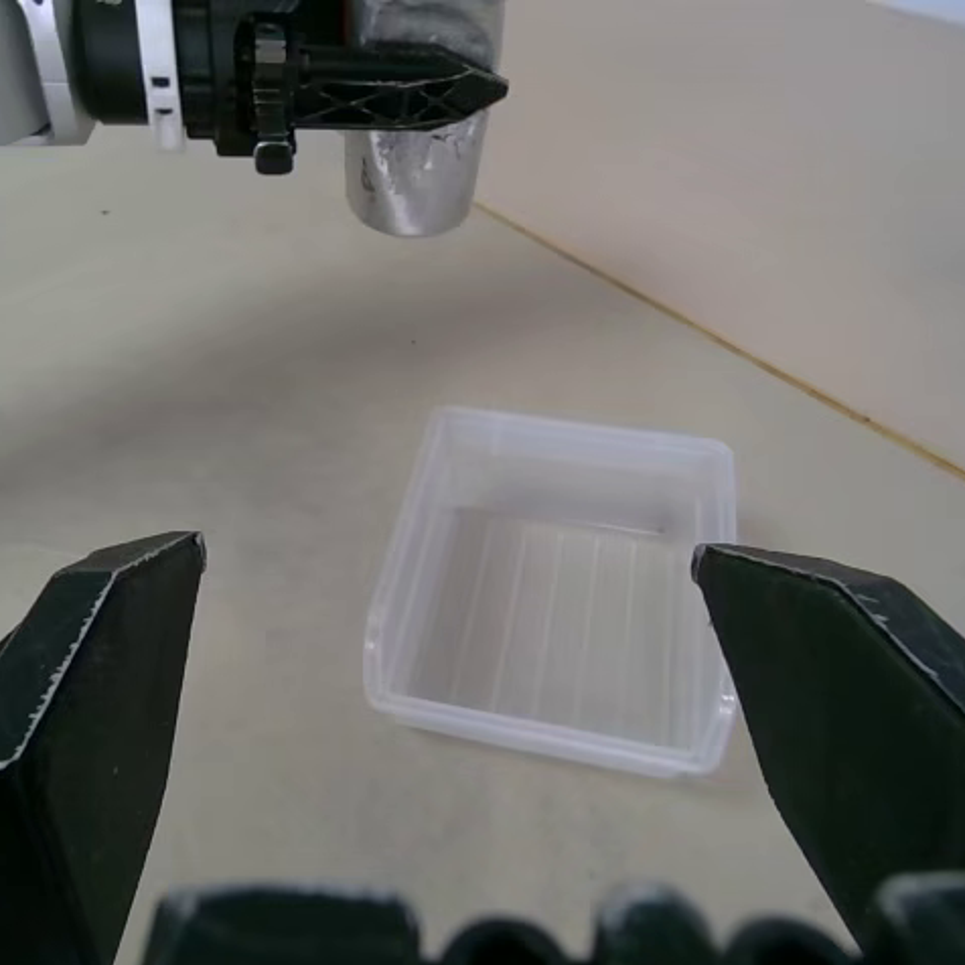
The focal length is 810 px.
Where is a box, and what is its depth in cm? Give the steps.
Location: (560, 599)
Edge pixels: (537, 753), (587, 424)
Apparent span = sqrt((587 - 537)**2 + (753 - 424)**2) = 333 px
Actual span ~ 10.9 cm
Distance = focal length * actual span / apparent span = 810 * 10.9 / 333 = 26.5 cm
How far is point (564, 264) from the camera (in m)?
0.396
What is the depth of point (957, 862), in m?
0.062
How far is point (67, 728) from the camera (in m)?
0.064
